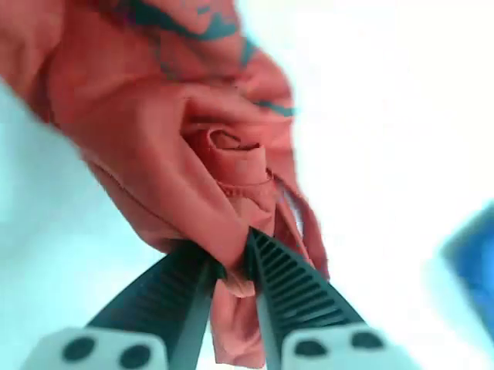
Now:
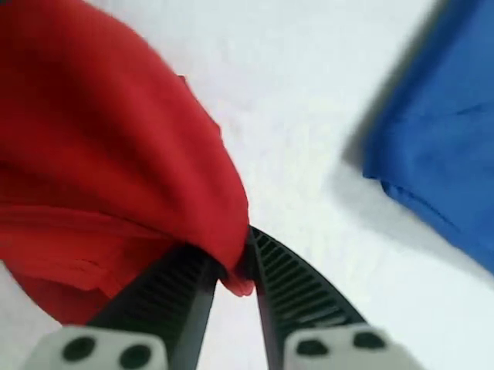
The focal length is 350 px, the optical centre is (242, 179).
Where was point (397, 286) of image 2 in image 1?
[438, 359]
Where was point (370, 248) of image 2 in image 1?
[429, 323]
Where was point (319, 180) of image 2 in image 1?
[409, 257]
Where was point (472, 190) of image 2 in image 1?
out of view
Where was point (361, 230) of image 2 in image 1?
[427, 306]
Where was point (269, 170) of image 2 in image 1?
[378, 237]
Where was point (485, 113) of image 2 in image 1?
out of view
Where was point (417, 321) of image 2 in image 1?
out of view
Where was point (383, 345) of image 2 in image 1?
on the gripper
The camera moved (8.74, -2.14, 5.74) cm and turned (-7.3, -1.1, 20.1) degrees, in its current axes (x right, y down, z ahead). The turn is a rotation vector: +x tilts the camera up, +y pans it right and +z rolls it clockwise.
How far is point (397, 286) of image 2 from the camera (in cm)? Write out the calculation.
In image 1: (438, 359)
Lens distortion: small
Corrected for the turn = (438, 359) rotated by (7.3, 1.1, -20.1) degrees = (479, 233)
Shift in x = 479 − 397 = 82 px
Pixels from centre = 479 − 242 = 237 px
Depth = (focal length × move right − pixels from centre × move ahead) ÷ shift = (350 × 8.74 − 237 × 5.74) ÷ 82 = (3059 − 1360.38) ÷ 82 = 1698.62 ÷ 82 = 20.7 cm
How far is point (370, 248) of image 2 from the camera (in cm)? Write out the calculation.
In image 1: (429, 323)
Lens distortion: small
Corrected for the turn = (429, 323) rotated by (7.3, 1.1, -20.1) degrees = (462, 204)
Shift in x = 462 − 370 = 92 px
Pixels from centre = 462 − 242 = 220 px
Depth = (focal length × move right − pixels from centre × move ahead) ÷ shift = (350 × 8.74 − 220 × 5.74) ÷ 92 = (3059 − 1262.8) ÷ 92 = 1796.2 ÷ 92 = 19.5 cm
